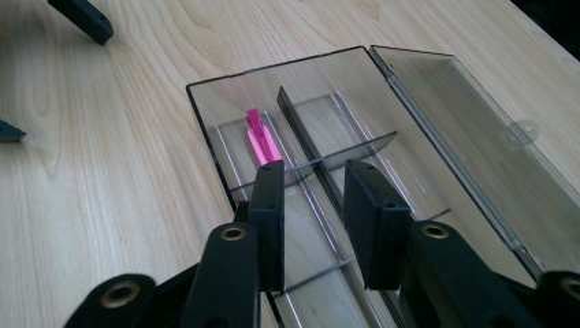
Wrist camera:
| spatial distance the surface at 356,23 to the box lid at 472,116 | 0.139 m |
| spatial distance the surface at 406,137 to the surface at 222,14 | 0.193 m |
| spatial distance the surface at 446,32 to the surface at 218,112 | 0.261 m |
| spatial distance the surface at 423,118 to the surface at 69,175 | 0.222 m |
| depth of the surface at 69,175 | 0.180 m |
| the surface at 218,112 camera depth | 0.198 m |
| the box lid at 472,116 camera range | 0.259 m |
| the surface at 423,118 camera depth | 0.188 m |
